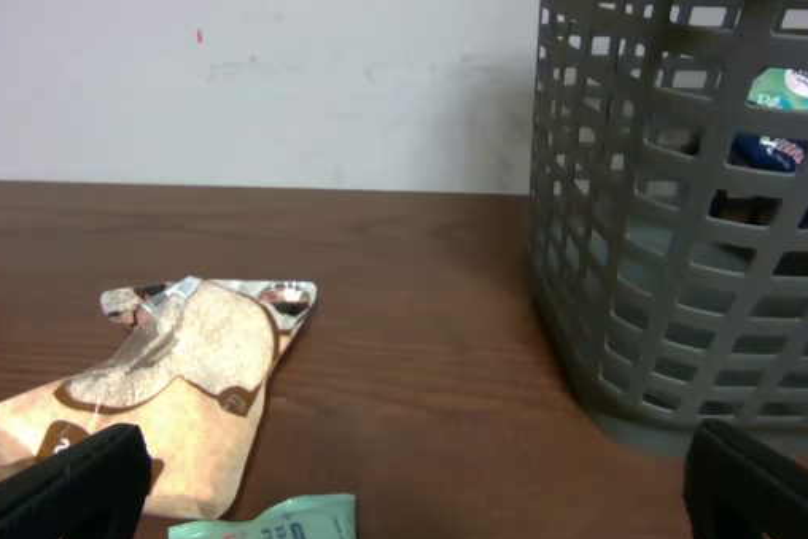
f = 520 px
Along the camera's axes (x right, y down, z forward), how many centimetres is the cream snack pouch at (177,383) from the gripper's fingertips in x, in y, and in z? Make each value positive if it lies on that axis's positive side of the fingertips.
-12.8, 3.3, 21.5
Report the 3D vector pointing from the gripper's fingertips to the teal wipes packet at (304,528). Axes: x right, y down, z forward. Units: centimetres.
-3.7, 7.8, 13.0
